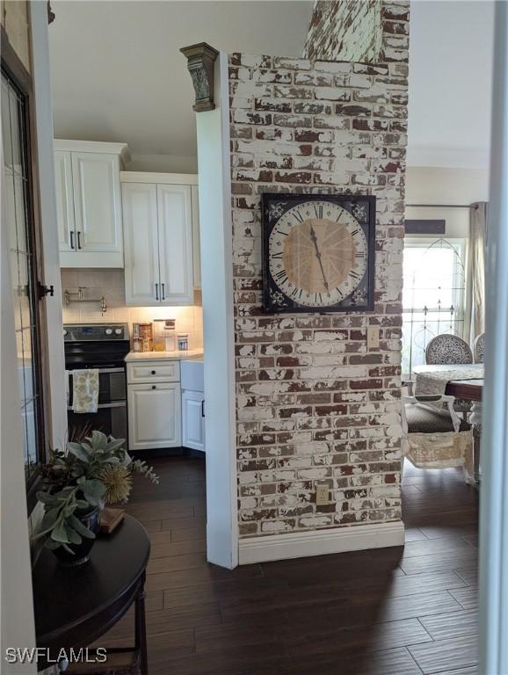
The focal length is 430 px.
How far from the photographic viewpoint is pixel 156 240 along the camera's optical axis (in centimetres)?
420

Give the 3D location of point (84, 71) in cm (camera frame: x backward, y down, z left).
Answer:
(-353, -218, 139)

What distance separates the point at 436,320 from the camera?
5703 mm

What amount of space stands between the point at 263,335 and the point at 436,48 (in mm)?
2718

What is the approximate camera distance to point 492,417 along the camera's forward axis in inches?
20.6

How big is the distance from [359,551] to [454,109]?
4110mm

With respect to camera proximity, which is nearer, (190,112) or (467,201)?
(190,112)

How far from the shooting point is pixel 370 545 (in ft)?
8.49

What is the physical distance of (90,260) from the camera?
160 inches

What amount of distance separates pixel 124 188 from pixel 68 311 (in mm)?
1357

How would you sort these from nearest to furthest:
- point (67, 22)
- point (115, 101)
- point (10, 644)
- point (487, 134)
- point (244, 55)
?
point (10, 644)
point (244, 55)
point (67, 22)
point (115, 101)
point (487, 134)

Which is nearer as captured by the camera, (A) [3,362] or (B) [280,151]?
(A) [3,362]

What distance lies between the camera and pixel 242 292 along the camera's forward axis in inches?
93.0

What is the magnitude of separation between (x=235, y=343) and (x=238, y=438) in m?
0.53

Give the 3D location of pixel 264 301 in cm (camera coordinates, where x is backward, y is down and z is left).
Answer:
(-235, -19, -6)

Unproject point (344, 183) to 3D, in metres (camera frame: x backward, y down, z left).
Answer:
(-2.42, -0.87, -0.51)

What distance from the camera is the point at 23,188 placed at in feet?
4.41

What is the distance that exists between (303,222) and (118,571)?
1.85m

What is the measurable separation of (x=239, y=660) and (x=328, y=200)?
2.23 metres

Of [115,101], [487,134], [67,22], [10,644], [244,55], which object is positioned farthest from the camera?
[487,134]

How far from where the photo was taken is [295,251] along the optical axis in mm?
2361

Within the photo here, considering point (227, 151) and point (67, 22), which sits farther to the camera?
point (67, 22)

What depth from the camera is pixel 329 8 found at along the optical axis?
3.08 m
